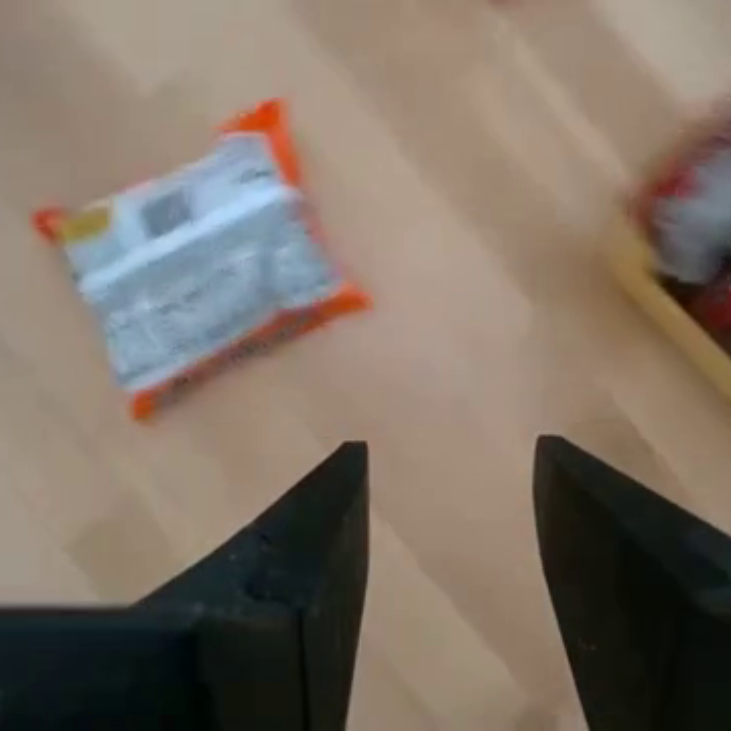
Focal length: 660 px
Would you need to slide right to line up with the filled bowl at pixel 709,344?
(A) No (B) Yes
(B) Yes
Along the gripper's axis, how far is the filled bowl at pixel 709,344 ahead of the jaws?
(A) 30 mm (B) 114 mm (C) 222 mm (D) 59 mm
(C) 222 mm
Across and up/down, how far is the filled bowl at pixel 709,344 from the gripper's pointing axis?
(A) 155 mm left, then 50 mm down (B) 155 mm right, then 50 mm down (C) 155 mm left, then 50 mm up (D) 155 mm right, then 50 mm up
(B) 155 mm right, then 50 mm down
